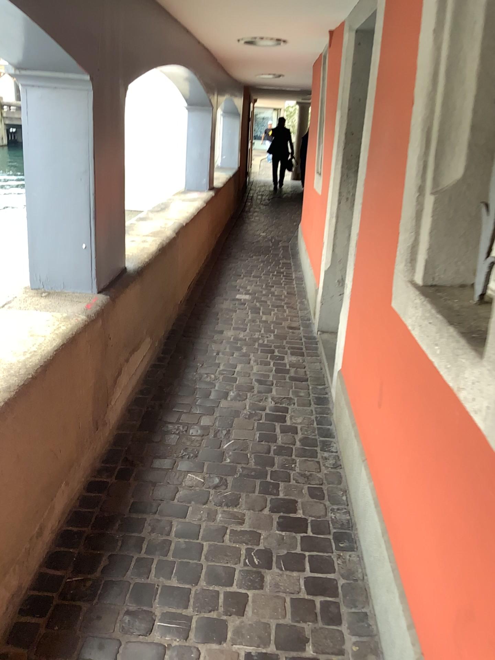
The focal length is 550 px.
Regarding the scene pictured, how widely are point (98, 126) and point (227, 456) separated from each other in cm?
148

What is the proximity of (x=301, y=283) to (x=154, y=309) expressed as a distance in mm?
1915

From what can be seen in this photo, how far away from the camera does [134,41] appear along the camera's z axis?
2596mm

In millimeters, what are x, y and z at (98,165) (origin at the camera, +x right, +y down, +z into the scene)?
(-607, -645, 2246)

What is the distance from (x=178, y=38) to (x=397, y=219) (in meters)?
2.44

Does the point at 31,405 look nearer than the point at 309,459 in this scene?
Yes

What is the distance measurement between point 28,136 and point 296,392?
5.89ft

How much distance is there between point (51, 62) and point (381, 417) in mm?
1618

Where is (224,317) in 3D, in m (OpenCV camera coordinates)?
(-0.16, -0.04, 4.06)

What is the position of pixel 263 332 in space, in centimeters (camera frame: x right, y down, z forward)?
(11, 7, 381)

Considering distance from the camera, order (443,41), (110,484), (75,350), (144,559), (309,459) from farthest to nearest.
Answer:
(309,459), (110,484), (75,350), (144,559), (443,41)

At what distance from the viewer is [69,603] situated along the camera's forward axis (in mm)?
1642

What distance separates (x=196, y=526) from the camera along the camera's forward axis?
6.52ft

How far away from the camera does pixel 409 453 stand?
1.47 meters

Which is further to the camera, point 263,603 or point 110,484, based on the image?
point 110,484

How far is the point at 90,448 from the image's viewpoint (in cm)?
219

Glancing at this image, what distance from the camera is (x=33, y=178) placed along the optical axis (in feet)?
7.29

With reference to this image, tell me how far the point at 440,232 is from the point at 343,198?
6.87 feet

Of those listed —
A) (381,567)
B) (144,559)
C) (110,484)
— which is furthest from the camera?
(110,484)

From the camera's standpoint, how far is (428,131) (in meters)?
1.47

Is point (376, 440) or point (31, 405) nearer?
point (31, 405)

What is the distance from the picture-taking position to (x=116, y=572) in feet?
5.78

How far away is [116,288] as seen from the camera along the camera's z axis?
2.49 metres
